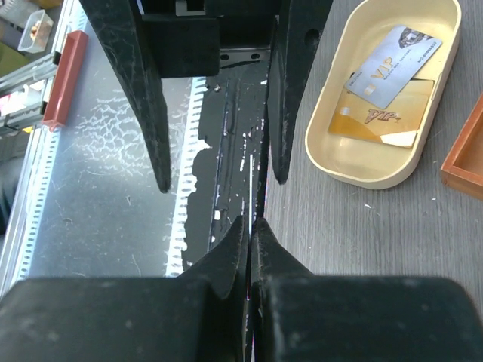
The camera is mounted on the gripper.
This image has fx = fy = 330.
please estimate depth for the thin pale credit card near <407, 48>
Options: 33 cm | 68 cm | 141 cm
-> 33 cm
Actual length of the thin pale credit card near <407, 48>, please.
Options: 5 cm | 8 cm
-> 8 cm
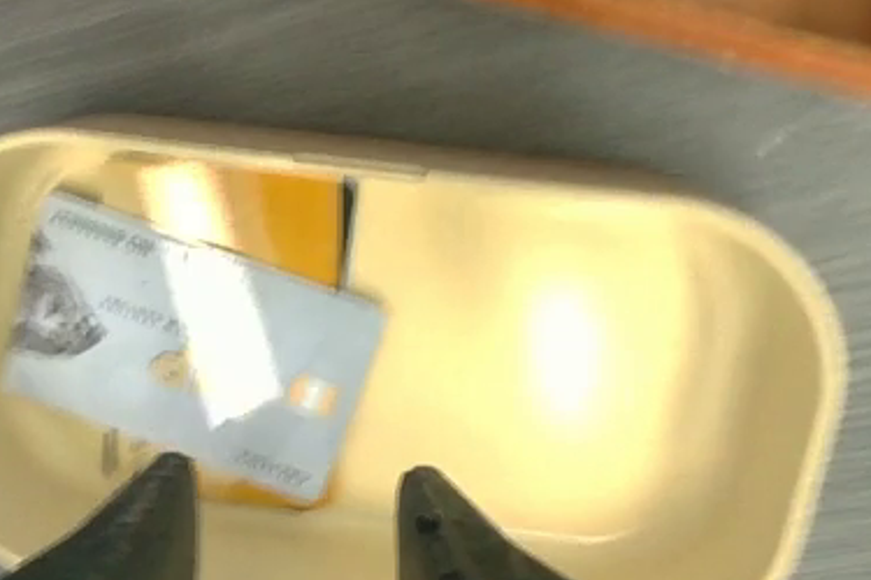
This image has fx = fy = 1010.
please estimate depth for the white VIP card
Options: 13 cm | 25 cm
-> 25 cm
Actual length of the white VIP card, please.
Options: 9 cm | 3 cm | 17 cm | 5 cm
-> 9 cm
